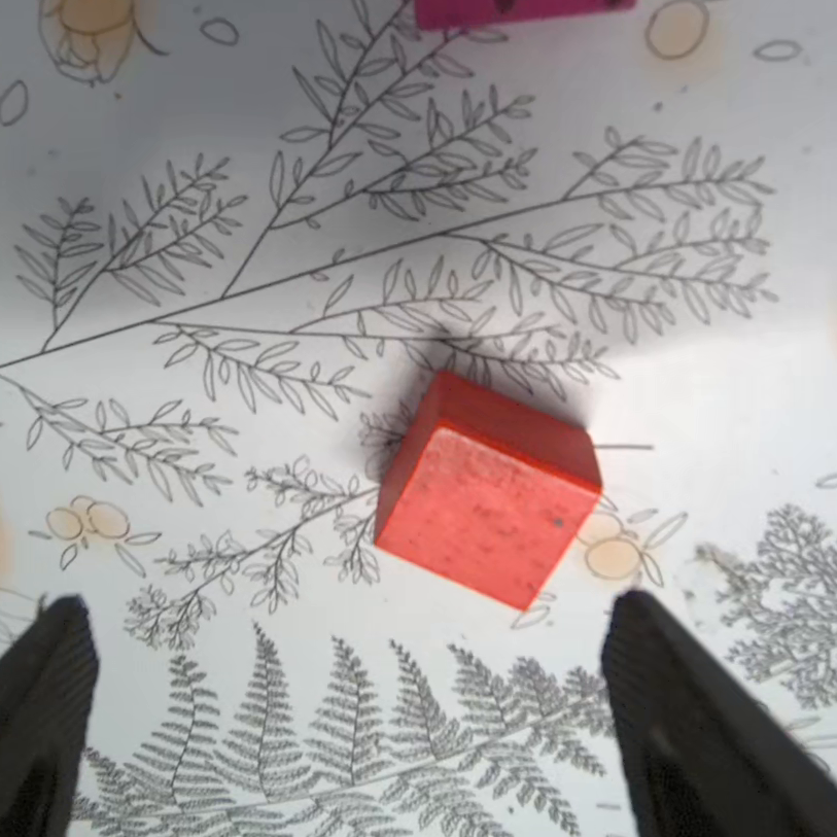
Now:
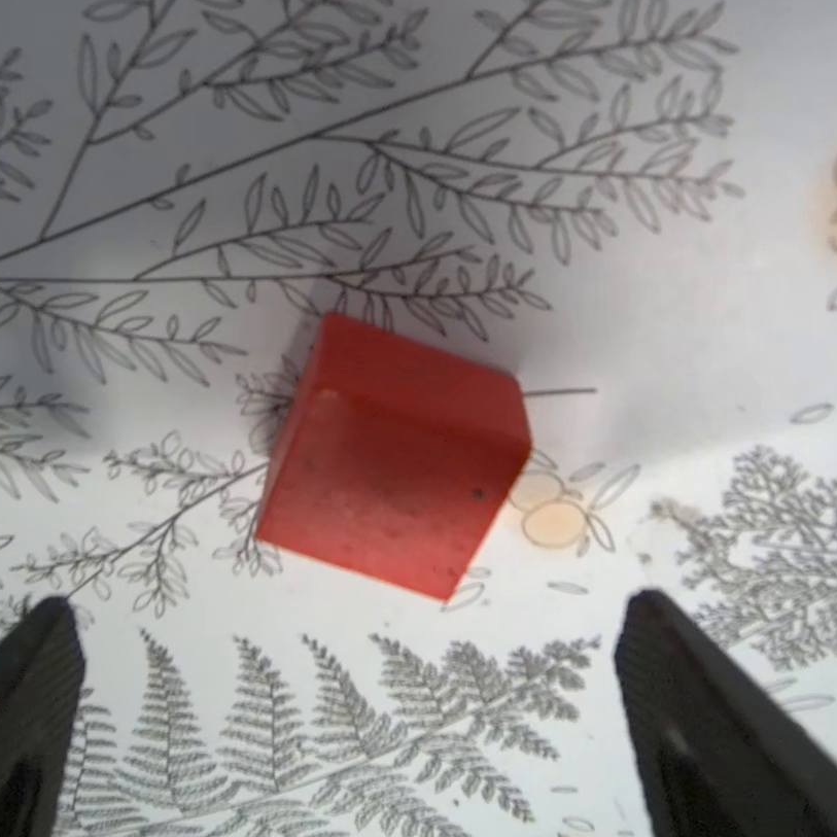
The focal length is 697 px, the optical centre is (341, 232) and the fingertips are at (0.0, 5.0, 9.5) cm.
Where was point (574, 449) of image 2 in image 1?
[633, 496]
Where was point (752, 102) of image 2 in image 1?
[785, 230]
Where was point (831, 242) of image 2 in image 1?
out of view
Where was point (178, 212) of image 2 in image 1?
[331, 283]
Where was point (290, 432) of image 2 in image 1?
[405, 461]
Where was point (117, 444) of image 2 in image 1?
[258, 462]
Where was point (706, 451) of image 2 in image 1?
[744, 506]
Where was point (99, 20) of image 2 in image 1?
[290, 141]
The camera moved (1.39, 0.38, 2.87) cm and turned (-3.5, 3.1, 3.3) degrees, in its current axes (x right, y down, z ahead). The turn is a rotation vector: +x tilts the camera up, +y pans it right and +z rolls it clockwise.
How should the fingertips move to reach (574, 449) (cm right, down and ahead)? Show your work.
In image 1: (633, 496)
Lens distortion: small
Without the rotation = (633, 496) rotated by (3.5, -3.1, -3.3) degrees = (597, 428)
Shift in x = 597 − 574 = 23 px
Pixels from centre = 597 − 341 = 256 px
Depth = (focal length × move right − pixels from centre × move ahead) ÷ shift = (697 × 1.39 − 256 × 2.87) ÷ 23 = (968.83 − 734.72) ÷ 23 = 234.11 ÷ 23 = 10.2 cm
Right of the camera ≈ 3.4 cm
Down from the camera ≈ 3.0 cm
Offset = (right, down, depth) − fingertips = (3.4, 3.0, 10.2) − (0.0, 5.0, 9.5) = (3.4, -2.0, 0.7) cm
Between the fingers? no
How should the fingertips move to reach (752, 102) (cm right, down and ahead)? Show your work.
In image 1: (785, 230)
Lens distortion: small, but non-square pixels can throw off triangulation
Estimated depth ≈ 8.4 cm
Right of the camera = (x − centre x) × depth ÷ focal length = (752 − 341) × 8.4 ÷ 697 = 5.0 cm
Down from the camera = (y − centre y) × depth ÷ focal length = (102 − 232) × 8.4 ÷ 697 = -1.6 cm
Offset = (right, down, depth) − fingertips = (5.0, -1.6, 8.4) − (0.0, 5.0, 9.5) = (5.0, -6.6, -1.1) cm
Between the fingers? no
